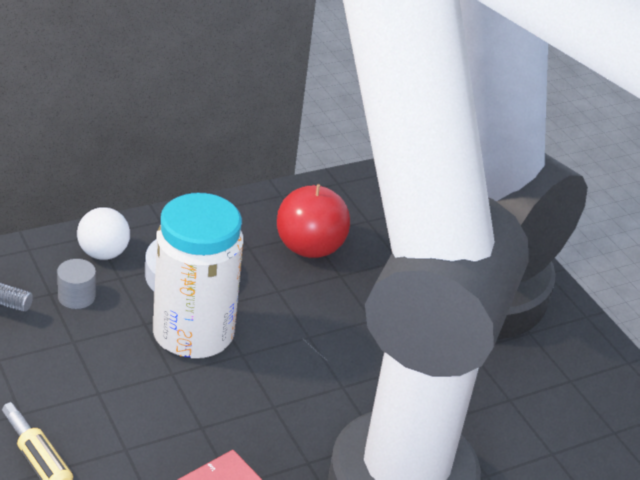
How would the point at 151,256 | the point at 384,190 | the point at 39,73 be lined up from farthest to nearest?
1. the point at 39,73
2. the point at 151,256
3. the point at 384,190

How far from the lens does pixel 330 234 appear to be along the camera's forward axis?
41.77 inches

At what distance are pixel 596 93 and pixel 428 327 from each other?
2.117 meters

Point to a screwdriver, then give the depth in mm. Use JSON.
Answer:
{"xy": [37, 448], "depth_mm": 874}

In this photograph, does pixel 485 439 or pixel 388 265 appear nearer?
pixel 388 265

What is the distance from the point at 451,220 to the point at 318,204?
0.349 meters

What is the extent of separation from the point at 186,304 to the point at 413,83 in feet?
1.094

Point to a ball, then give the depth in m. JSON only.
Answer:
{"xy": [103, 233], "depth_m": 1.033}

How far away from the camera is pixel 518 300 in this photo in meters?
1.027

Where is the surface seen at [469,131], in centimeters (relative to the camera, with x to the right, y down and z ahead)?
(8.3, -6.0, 70.3)

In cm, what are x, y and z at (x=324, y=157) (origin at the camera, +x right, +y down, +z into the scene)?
(0.9, -16.0, 246.2)

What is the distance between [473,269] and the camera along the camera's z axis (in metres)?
0.734

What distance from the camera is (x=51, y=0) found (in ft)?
4.323

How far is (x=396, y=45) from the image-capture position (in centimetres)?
66.2

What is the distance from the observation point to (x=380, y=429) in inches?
33.01

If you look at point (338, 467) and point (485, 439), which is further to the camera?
point (485, 439)

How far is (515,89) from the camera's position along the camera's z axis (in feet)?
2.873

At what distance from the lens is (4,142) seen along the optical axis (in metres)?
1.400

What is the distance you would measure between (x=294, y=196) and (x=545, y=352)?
24.5 centimetres
